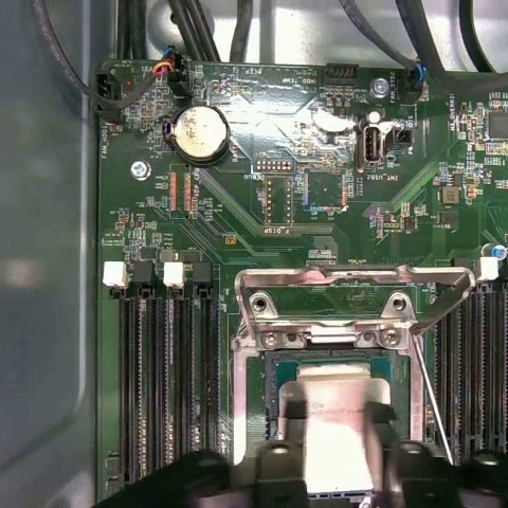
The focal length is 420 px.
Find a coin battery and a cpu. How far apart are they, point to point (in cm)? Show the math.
Coin battery: pixel (200, 133), depth ~ 16.0 cm
Cpu: pixel (331, 411), depth ~ 15.9 cm
Gap in the image plane ~ 11.7 cm
Depth gap = 16.0 - 15.9 = 0.1 cm
Distance = sqrt(gap in the image plane**2 + depth gap**2) = sqrt(11.7**2 + 0.1**2) = 11.7 cm
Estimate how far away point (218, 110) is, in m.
0.161
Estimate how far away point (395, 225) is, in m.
0.172
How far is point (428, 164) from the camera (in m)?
0.173
